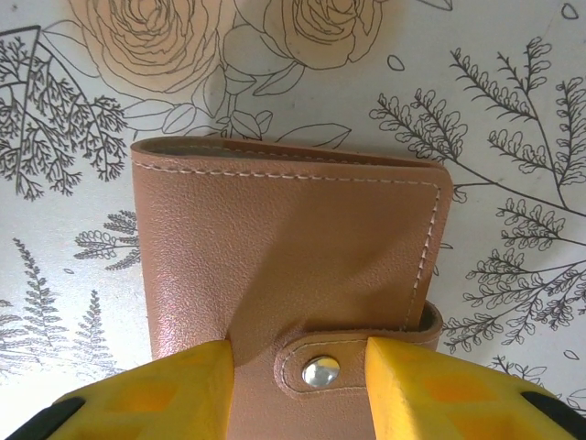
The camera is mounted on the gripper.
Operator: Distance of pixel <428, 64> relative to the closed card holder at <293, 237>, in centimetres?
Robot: 5.2 centimetres
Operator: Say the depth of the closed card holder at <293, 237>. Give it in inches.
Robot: 3.2 inches
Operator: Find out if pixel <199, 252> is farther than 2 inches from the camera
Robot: yes
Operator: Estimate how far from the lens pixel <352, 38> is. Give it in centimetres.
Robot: 8.3 centimetres
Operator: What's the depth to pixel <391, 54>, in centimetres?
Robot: 8.3 centimetres
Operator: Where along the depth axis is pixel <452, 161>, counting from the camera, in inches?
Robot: 3.6 inches
